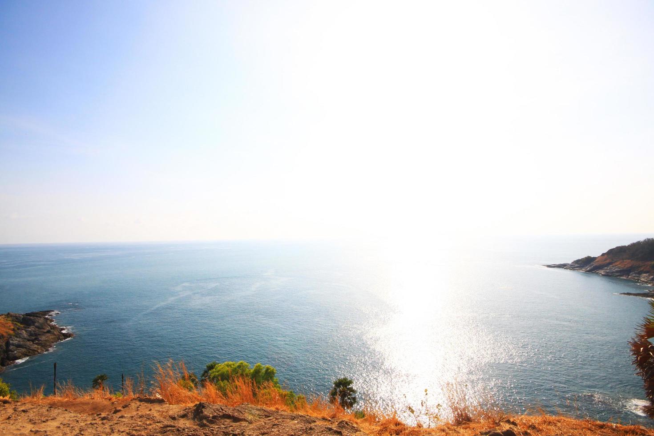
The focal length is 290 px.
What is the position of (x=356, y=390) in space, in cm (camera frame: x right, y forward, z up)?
(405, 3916, -2366)

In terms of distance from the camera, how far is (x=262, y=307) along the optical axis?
77.1m

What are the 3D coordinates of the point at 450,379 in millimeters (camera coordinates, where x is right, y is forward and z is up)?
(18548, 42969, -24229)

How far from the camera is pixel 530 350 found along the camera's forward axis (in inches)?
1922

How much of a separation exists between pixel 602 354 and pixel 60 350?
91.6m

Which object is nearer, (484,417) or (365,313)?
(484,417)

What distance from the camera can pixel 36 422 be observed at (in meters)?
7.56

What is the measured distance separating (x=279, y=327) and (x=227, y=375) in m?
28.5

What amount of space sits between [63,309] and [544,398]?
102256 millimetres

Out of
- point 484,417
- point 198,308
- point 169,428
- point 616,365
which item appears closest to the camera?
point 169,428

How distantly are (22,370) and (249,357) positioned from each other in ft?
113

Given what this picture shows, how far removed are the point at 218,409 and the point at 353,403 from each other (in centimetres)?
2887

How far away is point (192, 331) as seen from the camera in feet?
191

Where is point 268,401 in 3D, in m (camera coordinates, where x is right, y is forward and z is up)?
(-1.88, 9.18, -5.90)

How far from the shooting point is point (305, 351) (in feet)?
167

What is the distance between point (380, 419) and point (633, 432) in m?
6.72

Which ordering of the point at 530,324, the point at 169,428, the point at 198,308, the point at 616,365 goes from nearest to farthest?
the point at 169,428 < the point at 616,365 < the point at 530,324 < the point at 198,308

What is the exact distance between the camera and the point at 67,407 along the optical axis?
28.5 feet

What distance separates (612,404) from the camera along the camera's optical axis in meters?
33.1

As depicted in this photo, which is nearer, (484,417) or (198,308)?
(484,417)

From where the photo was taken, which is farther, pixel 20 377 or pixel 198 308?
pixel 198 308

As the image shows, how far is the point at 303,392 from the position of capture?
3672cm

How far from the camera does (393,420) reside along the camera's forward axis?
26.5ft
